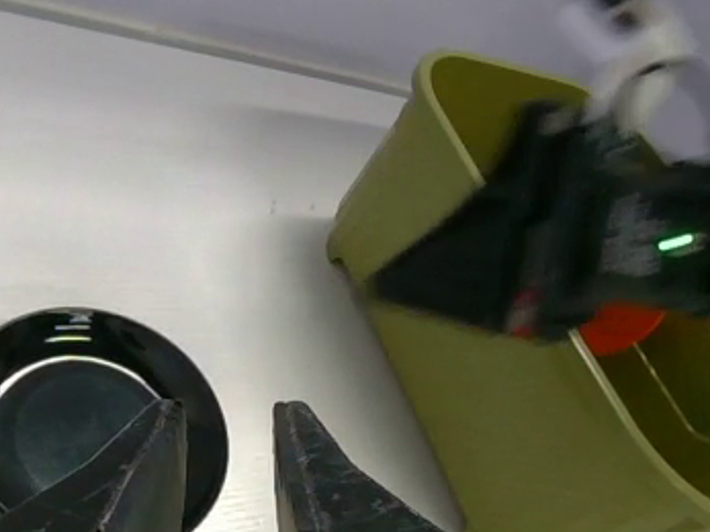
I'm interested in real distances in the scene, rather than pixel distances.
point-to-point distance the spot at pixel (708, 260)–the spot at pixel (678, 123)	696 millimeters
the spot at pixel (420, 371) → the spot at pixel (647, 240) length	276 millimeters
estimated depth of the spot at pixel (113, 526)	82 millimeters
farther from lens, the spot at pixel (678, 123) or the spot at pixel (455, 252)	The spot at pixel (678, 123)
direct distance the spot at pixel (455, 252)–the spot at pixel (113, 526)	291 millimeters
